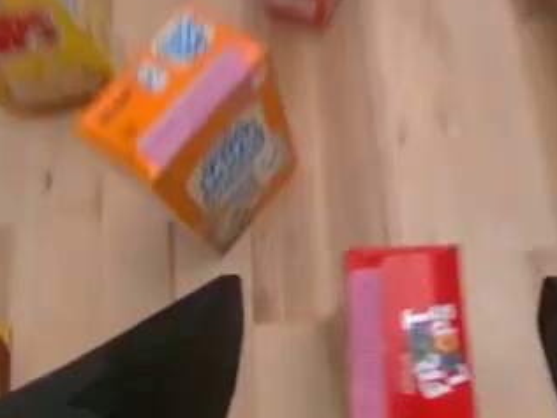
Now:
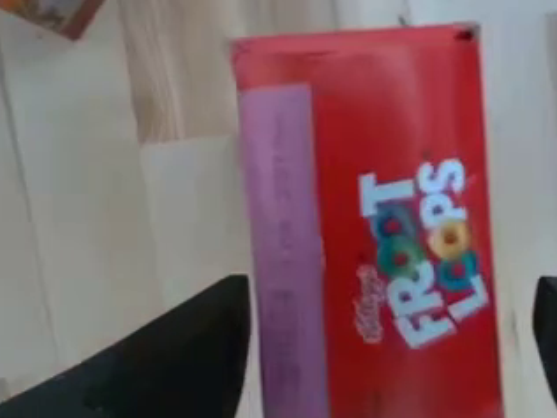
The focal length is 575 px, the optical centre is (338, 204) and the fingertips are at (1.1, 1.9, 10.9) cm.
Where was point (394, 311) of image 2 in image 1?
[420, 378]
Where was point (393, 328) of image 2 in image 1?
[419, 387]
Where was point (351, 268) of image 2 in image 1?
[398, 354]
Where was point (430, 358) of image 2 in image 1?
[439, 405]
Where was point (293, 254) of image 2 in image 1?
[369, 348]
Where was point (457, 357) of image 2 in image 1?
[452, 406]
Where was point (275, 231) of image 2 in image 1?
[361, 337]
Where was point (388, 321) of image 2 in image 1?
[417, 383]
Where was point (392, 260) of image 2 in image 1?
[418, 351]
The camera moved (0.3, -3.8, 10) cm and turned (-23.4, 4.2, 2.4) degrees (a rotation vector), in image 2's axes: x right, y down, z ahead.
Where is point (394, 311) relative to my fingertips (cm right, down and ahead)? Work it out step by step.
In image 1: (420, 378)
Lens distortion: small
Without the rotation = (420, 378) rotated by (23.4, -4.2, -2.4) degrees = (377, 135)
Disparity in y = 135 - 311 = -176 px
Pixels from centre = 135 - 204 = -69 px
Depth = (focal length * move down - pixels from centre * move ahead) / disparity = (575 * (-3.8) - (-69) * 10) / (-176) = (-2185 - (-690)) / (-176) = -1495 / (-176) = 8.5 cm
Right of the camera = (x - centre x) * depth / focal length = (394 - 338) * 8.5 / 575 = 0.8 cm
Down from the camera = (y - centre y) * depth / focal length = (311 - 204) * 8.5 / 575 = 1.6 cm
From the fingertips = (right, down, depth) - fingertips = (0.8, 1.6, 8.5) - (1.1, 1.9, 10.9) = (-0.3, -0.3, -2.4) cm
Between the fingers? maybe
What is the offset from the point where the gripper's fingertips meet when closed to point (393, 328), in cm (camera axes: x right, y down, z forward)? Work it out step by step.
In image 1: (419, 387)
Lens distortion: small
Without the rotation = (419, 387) rotated by (23.4, -4.2, -2.4) degrees = (376, 143)
Disparity in y = 143 - 328 = -185 px
Pixels from centre = 143 - 204 = -61 px
Depth = (focal length * move down - pixels from centre * move ahead) / disparity = (575 * (-3.8) - (-61) * 10) / (-185) = (-2185 - (-610)) / (-185) = -1575 / (-185) = 8.5 cm
Right of the camera = (x - centre x) * depth / focal length = (393 - 338) * 8.5 / 575 = 0.8 cm
Down from the camera = (y - centre y) * depth / focal length = (328 - 204) * 8.5 / 575 = 1.8 cm
From the fingertips = (right, down, depth) - fingertips = (0.8, 1.8, 8.5) - (1.1, 1.9, 10.9) = (-0.3, -0.1, -2.4) cm
Between the fingers? yes
